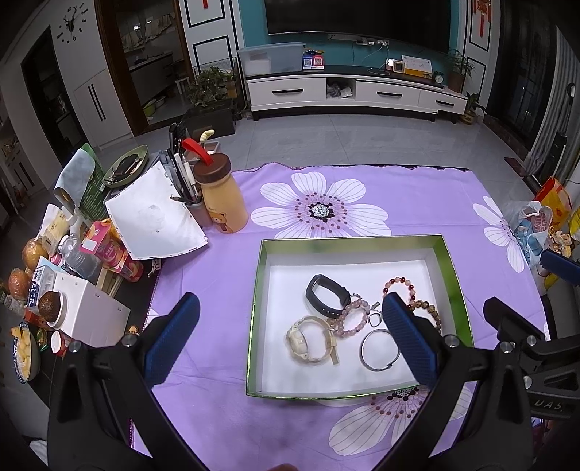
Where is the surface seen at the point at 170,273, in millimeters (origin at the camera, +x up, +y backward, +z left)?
(-72, -366, 219)

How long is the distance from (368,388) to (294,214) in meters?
0.330

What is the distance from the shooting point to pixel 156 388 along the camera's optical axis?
0.241m

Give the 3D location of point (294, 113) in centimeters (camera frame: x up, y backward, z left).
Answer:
(101.5, -166.8, -3.8)

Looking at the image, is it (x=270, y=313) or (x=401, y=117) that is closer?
(x=270, y=313)

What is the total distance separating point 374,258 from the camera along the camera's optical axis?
33.9 cm

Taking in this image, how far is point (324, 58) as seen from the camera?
4.844 ft

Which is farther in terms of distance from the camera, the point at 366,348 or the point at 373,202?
the point at 373,202

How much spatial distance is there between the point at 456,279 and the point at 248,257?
33.2 centimetres

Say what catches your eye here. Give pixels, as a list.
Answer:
- cream watch (312, 343)

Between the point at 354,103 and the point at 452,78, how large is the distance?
119.5cm

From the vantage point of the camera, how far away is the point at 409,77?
1380 mm

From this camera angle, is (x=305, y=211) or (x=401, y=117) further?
(x=401, y=117)

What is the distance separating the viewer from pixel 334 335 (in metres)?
0.270

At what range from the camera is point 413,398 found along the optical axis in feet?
0.708

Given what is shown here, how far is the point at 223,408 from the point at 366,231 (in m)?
0.378

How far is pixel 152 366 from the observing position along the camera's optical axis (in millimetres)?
59

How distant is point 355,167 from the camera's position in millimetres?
512
